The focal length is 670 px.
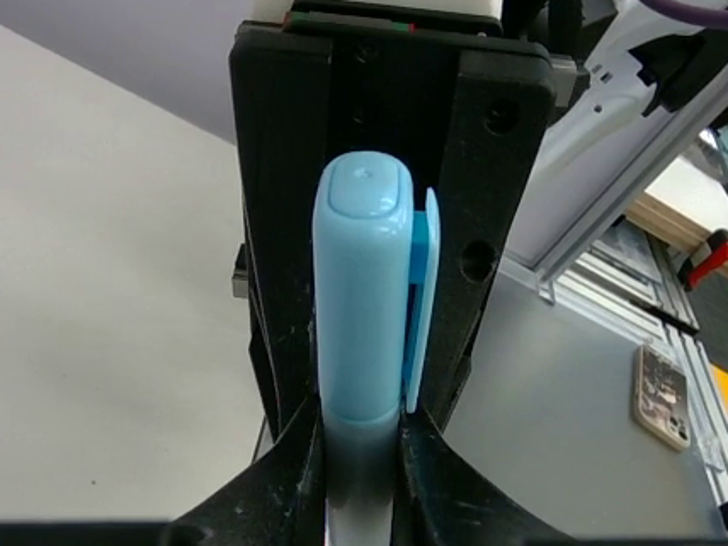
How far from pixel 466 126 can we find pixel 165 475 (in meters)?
0.357

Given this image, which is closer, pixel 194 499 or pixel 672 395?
pixel 194 499

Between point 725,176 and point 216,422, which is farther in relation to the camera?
point 725,176

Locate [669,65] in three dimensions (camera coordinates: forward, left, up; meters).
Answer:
(0.461, -0.208, 0.141)

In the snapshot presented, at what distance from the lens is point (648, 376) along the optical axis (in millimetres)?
793

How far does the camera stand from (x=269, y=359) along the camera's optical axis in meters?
0.170

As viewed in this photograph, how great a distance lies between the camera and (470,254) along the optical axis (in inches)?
6.28

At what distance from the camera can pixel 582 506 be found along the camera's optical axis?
599mm

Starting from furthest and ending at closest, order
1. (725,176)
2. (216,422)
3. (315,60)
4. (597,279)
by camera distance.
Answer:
(725,176)
(597,279)
(216,422)
(315,60)

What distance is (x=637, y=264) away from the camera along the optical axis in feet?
3.348

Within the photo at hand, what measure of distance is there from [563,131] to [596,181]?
33.7 cm

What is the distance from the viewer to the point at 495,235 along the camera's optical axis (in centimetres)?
15.6

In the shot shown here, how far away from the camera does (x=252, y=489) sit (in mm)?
90

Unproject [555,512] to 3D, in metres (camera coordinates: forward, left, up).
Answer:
(0.576, -0.170, -0.213)

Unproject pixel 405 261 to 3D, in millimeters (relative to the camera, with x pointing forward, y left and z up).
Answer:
(98, -6, 2)

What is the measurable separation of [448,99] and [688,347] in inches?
35.26

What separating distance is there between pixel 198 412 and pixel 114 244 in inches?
6.53

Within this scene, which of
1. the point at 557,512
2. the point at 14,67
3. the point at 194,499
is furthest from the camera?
the point at 14,67

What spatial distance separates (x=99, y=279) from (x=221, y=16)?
34.0 cm

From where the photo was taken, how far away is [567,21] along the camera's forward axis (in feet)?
0.925

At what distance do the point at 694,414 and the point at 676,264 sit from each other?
0.371 m

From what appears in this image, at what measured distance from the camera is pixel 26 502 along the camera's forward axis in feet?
1.221

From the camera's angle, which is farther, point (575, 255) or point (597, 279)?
point (597, 279)
